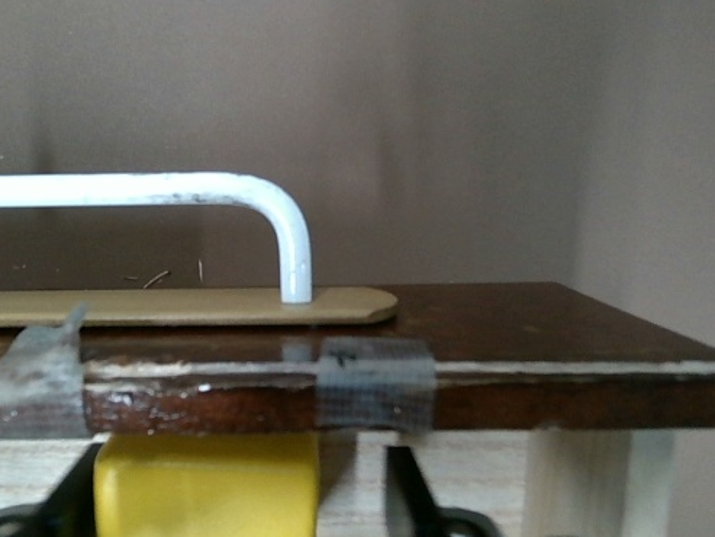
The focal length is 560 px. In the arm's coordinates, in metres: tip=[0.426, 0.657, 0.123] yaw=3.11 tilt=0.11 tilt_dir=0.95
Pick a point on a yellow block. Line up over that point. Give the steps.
Yellow block: at (206, 521)
Going straight down, the gripper lands at: (255, 467)
Offset right in the picture ≈ -0.008 m
Offset up in the picture ≈ 0.007 m (as if seen from straight overhead; perspective puts the point's pixel below the landing spot)
Picture right, in the arm's axes = (cos(yaw), sin(yaw)) = (cos(3.11), sin(3.11)) = (-1.000, 0.032)
Picture up, in the arm's axes = (-sin(yaw), cos(yaw)) = (-0.032, -1.000)
Move = offset right · picture right + offset up · picture up = -0.008 · (-1.000, 0.032) + 0.007 · (-0.032, -1.000) = (0.008, -0.007) m
New position = tip + move = (0.426, 0.657) + (0.008, -0.007) = (0.434, 0.650) m
Length of the move = √(0.008² + (-0.007)²) = 0.011 m
Already lined up (within 0.02 m)? 0.011 < 0.02, so yes
